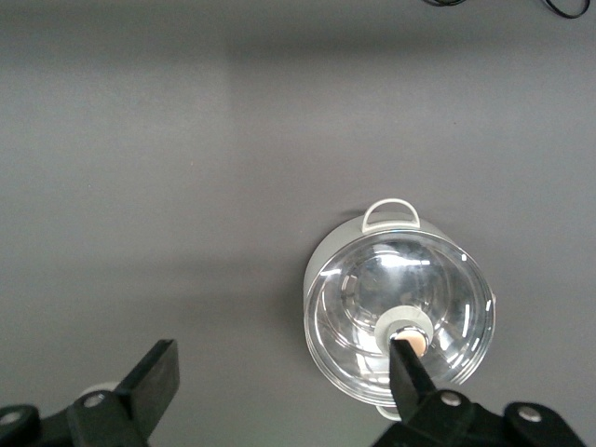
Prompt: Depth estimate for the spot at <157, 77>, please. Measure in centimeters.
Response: 53.7 centimeters

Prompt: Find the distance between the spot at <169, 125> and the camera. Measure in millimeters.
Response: 549 millimeters

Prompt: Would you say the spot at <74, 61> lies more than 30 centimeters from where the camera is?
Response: Yes

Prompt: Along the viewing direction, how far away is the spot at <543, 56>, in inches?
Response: 20.2 inches

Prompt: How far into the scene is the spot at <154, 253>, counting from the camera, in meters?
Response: 0.587 meters

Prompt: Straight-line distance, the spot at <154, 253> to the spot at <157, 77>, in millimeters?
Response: 274 millimeters

